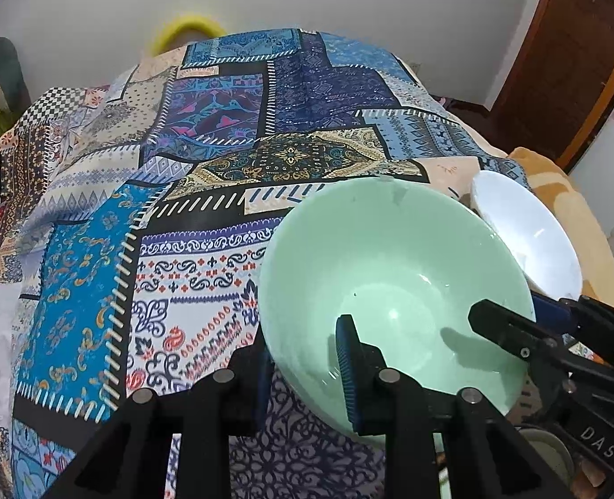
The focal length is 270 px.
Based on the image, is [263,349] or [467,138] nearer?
[263,349]

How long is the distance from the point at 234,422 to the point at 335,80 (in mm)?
486

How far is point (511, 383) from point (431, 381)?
0.048 metres

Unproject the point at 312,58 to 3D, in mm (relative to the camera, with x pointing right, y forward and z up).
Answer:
(10, 441, 373)

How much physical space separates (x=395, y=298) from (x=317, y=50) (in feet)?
1.731

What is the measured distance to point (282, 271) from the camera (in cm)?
12.4

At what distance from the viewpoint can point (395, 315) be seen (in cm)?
15.8

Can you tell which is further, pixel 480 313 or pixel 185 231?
pixel 185 231

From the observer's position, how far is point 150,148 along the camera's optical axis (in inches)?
12.28

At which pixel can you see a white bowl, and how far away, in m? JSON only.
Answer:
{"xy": [525, 231], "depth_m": 0.214}

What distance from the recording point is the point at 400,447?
0.049 m

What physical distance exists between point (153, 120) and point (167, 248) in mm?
325

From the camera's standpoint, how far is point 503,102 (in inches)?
57.94

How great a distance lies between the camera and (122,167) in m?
0.302

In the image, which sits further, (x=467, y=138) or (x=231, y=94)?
(x=231, y=94)

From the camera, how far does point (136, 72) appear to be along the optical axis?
1.424 ft

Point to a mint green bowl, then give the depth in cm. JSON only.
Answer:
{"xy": [391, 279], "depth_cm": 16.8}

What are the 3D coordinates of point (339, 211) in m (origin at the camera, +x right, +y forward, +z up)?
(0.018, 0.153, 0.022)

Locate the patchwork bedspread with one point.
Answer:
(219, 155)

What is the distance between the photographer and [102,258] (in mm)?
177
